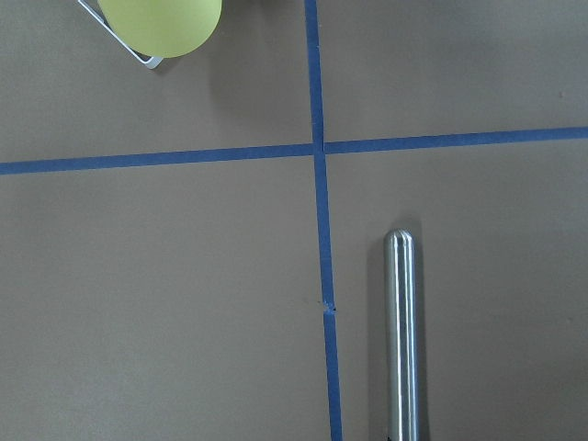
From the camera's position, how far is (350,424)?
370mm

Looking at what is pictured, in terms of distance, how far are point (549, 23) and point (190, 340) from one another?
403 millimetres

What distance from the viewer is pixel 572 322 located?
0.36 m

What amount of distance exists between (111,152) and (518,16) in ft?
1.17

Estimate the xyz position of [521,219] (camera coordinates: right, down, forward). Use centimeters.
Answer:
(19.2, -0.3, 36.1)

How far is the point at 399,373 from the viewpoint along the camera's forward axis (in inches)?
13.85

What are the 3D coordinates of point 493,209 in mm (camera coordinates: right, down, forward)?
(168, -12, 361)

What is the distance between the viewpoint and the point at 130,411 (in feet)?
1.21

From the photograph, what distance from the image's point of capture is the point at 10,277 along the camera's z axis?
364mm

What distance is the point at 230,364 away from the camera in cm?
36.7

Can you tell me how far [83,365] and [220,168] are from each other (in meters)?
0.21

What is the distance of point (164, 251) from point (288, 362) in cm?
14.2

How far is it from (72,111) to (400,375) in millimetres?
350

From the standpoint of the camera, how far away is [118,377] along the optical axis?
368mm

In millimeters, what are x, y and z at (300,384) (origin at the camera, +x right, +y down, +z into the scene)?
(6, 139, 368)

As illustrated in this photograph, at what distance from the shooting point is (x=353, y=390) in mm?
368

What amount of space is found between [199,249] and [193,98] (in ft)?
0.41

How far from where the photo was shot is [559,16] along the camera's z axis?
1.159 feet
